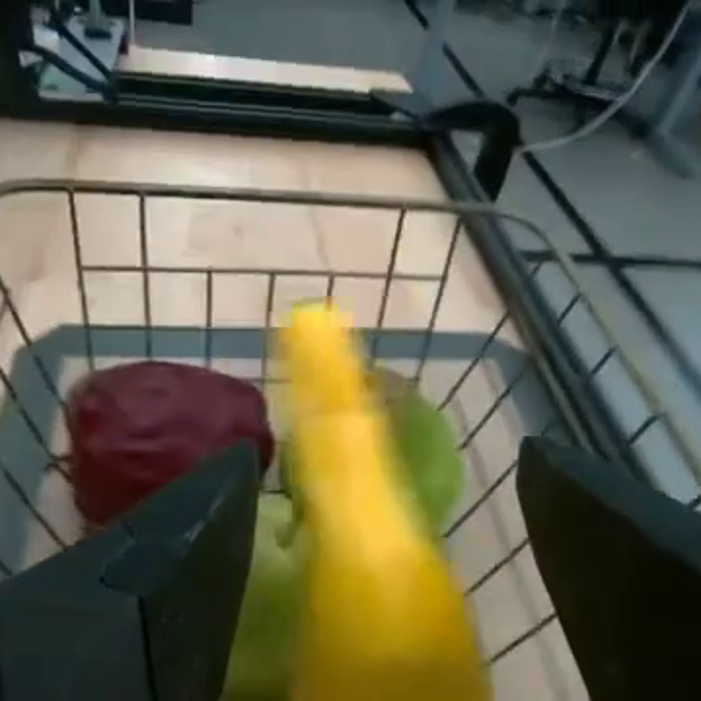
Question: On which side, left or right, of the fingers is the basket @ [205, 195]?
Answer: left

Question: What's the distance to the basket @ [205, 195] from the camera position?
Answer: 23.8 cm

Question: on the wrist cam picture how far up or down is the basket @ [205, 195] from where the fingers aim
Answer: up: 2.8 cm

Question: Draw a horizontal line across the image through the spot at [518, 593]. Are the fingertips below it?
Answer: no

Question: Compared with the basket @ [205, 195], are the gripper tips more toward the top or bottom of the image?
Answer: bottom

